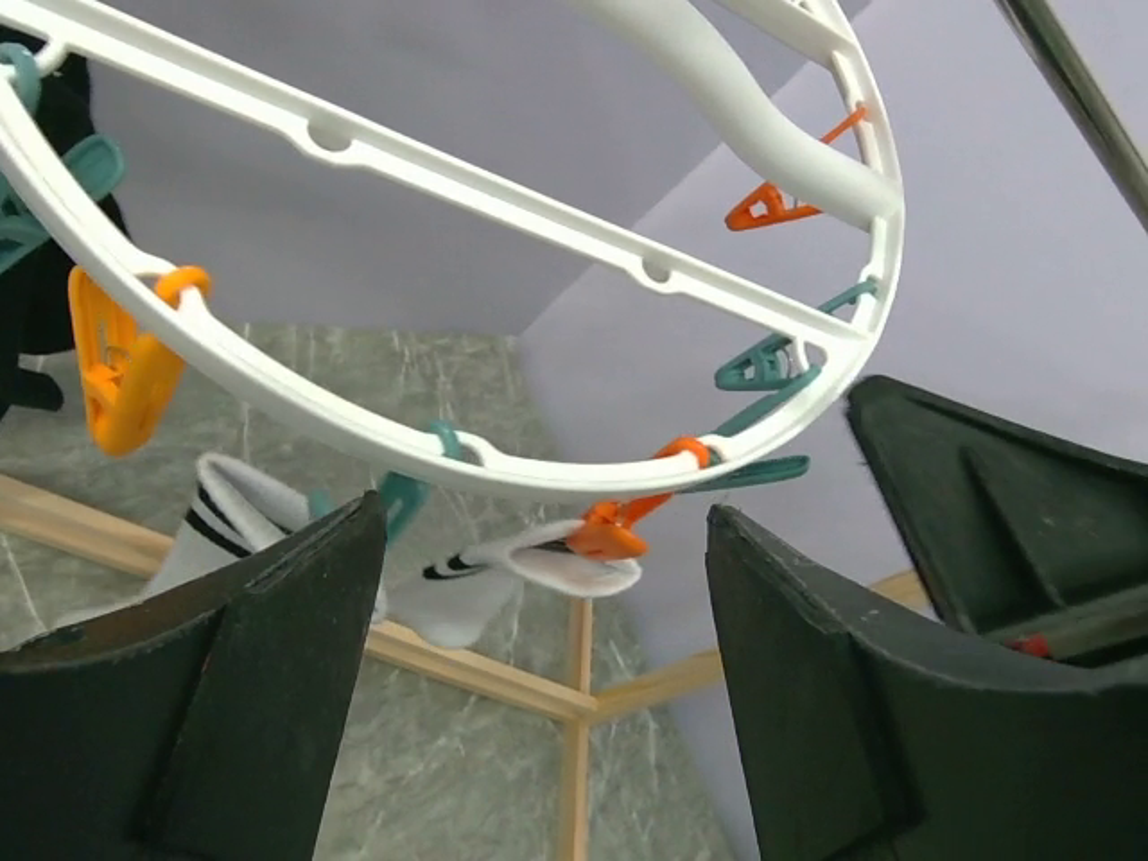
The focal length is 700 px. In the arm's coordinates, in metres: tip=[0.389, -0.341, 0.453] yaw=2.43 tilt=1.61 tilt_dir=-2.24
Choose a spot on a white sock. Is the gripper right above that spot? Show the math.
White sock: pixel (539, 562)
Spot straight below the gripper: (65, 855)
Error right in the picture: about 0.056 m
Error up in the picture: about 0.050 m
Picture right, in the arm's axes = (cos(yaw), sin(yaw)) = (cos(2.43), sin(2.43)) = (-0.757, 0.653)
Picture up, in the arm's axes = (-sin(yaw), cos(yaw)) = (-0.653, -0.757)
Move = error right * picture right + error up * picture up = 0.056 * (-0.757, 0.653) + 0.050 * (-0.653, -0.757) = (-0.075, -0.001) m
Goal = tip + move = (0.389, -0.341) + (-0.075, -0.001) = (0.314, -0.342) m
Distance to move = sqrt((-0.075)^2 + (-0.001)^2) = 0.075 m
Lined up (within 0.02 m)? 0.075 >= 0.02, so no
